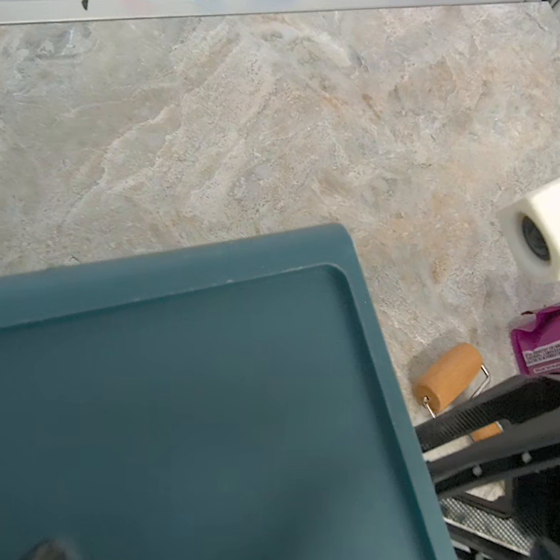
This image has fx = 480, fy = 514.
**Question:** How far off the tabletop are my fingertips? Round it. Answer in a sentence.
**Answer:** The fingertips are 23 cm off the tabletop.

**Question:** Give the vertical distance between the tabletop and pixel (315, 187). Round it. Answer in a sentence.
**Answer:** Measured up from the tabletop, pixel (315, 187) is at 0 cm.

